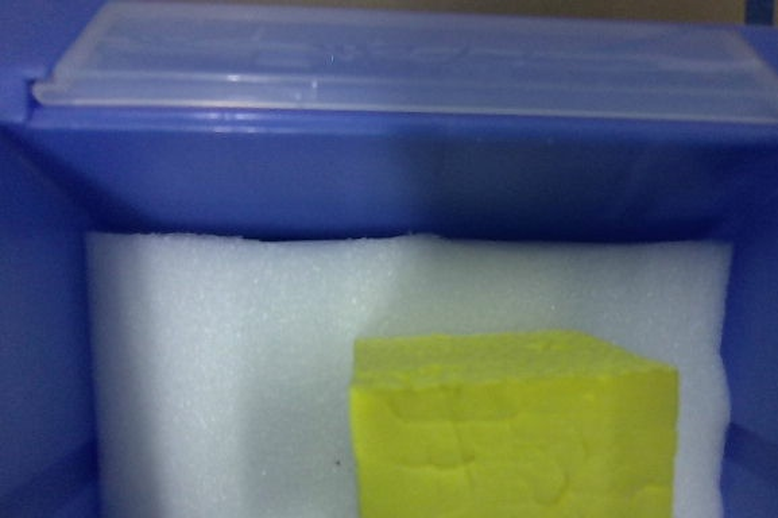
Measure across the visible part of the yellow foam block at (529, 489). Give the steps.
Real size ≈ 6.1 cm
Edges: (359, 489), (670, 489)
Size in pixels = 670 − 359 = 311 px
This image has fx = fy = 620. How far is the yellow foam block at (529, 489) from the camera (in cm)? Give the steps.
Depth = focal length × real size ÷ size in pixels = 620 × 6.1 ÷ 311 = 12.2 cm
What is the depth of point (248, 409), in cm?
17.1
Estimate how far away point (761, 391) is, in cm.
17.2
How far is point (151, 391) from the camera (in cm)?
16.9
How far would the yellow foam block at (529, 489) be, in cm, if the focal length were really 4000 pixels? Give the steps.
Depth = focal length × real size ÷ size in pixels = 4000 × 6.1 ÷ 311 = 78.5 cm
